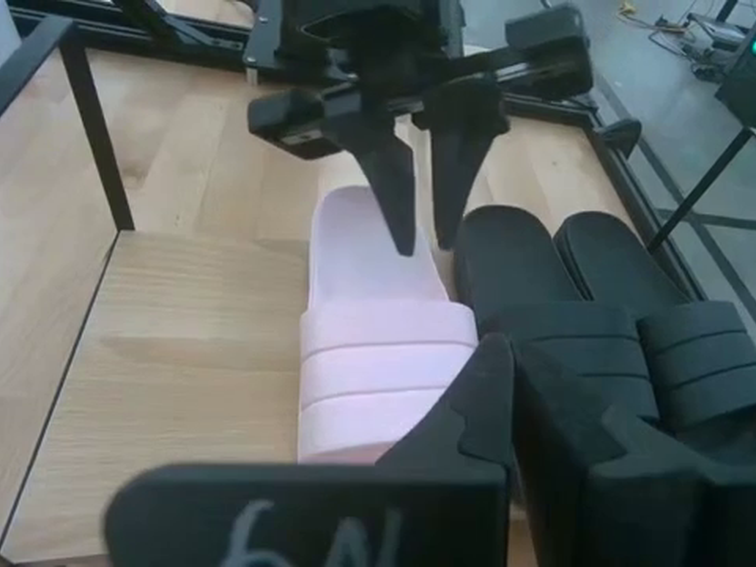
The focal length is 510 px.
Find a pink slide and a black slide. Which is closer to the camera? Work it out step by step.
Pink slide: at (389, 337), depth ≈ 24.9 cm
Black slide: at (690, 375), depth ≈ 28.7 cm
Comparison: 24.9 < 28.7
Answer: pink slide
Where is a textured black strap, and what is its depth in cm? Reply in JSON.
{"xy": [581, 331], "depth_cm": 27.7}
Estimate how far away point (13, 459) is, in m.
0.263
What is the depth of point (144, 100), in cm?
48.8
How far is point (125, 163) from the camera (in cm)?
42.8
